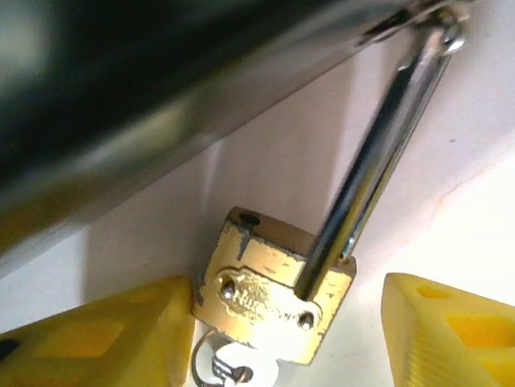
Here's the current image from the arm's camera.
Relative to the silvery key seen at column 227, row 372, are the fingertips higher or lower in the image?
The fingertips are higher in the image.
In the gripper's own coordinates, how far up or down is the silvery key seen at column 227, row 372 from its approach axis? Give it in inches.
Approximately 0.6 in down.
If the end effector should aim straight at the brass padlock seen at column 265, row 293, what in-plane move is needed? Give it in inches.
0.2 in to the left and 0.3 in up, roughly.
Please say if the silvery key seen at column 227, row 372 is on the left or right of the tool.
Left, that's it.
